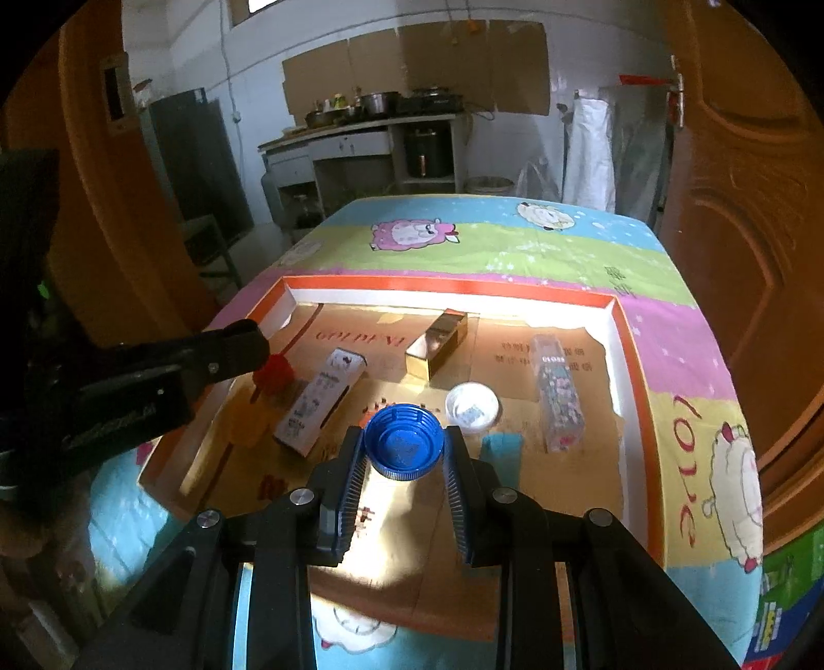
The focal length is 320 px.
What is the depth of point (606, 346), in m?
0.21
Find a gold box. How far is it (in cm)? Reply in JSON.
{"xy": [442, 338], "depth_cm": 21.5}
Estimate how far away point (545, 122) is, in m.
1.41
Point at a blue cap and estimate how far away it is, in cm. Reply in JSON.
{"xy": [405, 436], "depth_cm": 12.6}
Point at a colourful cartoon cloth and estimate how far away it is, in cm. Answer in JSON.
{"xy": [425, 236], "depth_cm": 38.5}
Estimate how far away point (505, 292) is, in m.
0.24
